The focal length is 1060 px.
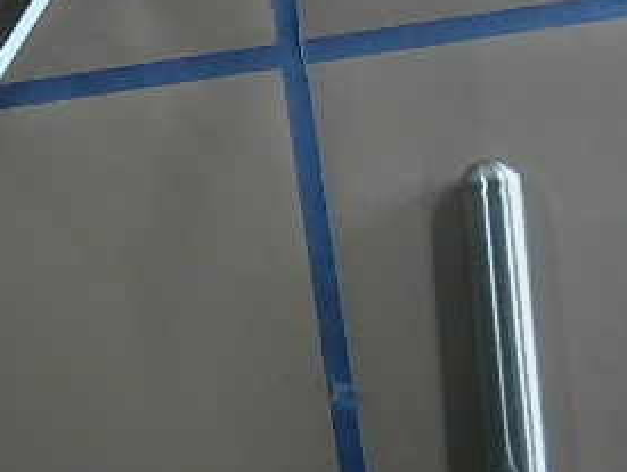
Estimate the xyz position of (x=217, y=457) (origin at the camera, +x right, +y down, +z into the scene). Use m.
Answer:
(-0.037, 0.085, 0.419)

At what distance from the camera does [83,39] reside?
41.2cm

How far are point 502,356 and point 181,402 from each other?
12.4 centimetres

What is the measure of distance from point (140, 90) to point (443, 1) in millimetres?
124

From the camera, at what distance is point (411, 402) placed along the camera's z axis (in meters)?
0.42

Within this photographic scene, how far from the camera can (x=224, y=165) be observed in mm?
414

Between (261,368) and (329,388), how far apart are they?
1.09 inches

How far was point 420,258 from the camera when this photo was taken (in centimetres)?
41.5

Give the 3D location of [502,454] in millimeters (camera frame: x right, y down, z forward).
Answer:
(70, 80, 402)

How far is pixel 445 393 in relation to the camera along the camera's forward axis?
417 mm

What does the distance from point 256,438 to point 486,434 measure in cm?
8.8

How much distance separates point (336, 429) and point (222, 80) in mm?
142

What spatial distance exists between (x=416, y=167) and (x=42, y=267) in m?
0.15

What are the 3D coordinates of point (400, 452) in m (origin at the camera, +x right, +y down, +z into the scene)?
(0.033, 0.083, 0.418)

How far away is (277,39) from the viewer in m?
0.41

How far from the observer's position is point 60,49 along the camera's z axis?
1.351ft

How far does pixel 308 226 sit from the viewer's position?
415 millimetres

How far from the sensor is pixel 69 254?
415mm
